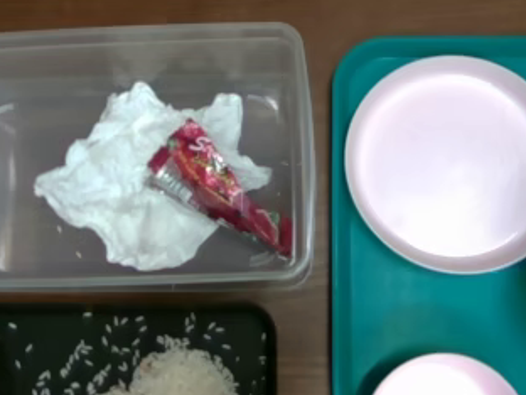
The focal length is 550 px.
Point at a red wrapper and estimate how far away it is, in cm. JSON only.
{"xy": [194, 178], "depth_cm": 42.8}
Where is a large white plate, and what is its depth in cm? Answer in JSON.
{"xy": [456, 142], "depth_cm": 47.7}
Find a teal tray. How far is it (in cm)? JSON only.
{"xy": [412, 313], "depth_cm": 44.9}
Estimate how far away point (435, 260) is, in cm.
45.0
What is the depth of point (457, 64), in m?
0.480
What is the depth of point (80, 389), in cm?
44.6
